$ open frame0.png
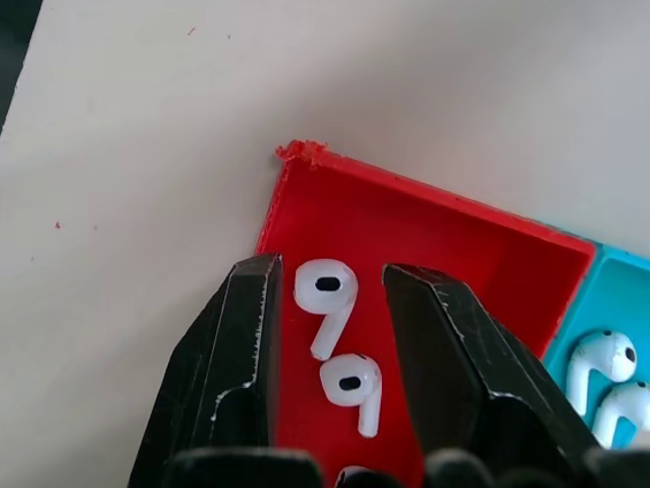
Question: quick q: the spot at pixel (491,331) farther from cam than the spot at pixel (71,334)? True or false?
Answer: False.

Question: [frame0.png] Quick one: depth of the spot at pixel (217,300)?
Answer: It's roughly 7.3 centimetres from the lens.

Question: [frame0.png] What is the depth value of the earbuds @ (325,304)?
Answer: I'd say 12.1 centimetres.

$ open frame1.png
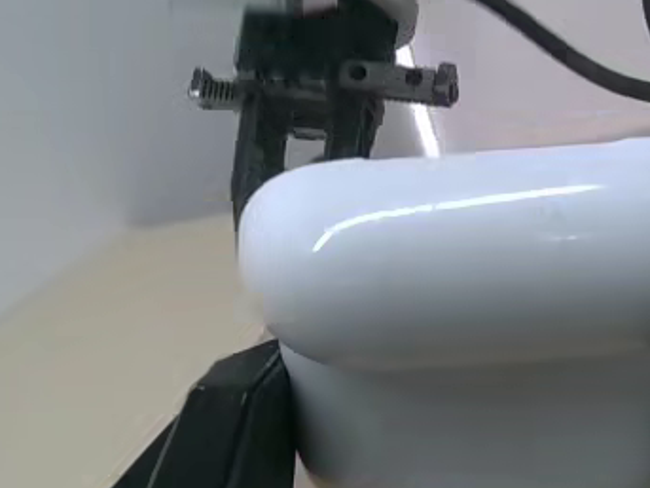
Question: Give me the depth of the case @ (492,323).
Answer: About 7.1 centimetres from the camera.

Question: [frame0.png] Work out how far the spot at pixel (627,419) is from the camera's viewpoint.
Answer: 15.0 centimetres or so.

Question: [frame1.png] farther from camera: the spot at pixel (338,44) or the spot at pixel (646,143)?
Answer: The spot at pixel (338,44).

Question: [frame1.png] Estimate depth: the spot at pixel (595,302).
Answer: Roughly 6.8 centimetres.

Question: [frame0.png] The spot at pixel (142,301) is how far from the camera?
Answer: Maybe 12.4 centimetres.

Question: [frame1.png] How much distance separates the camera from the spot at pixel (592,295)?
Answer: Estimated at 6.8 centimetres.

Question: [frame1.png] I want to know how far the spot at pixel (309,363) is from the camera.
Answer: Maybe 8.4 centimetres.

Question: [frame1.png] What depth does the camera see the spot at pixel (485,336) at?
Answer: 7.2 centimetres.

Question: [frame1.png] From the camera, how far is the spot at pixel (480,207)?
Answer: The camera is 7.1 centimetres from the spot at pixel (480,207).

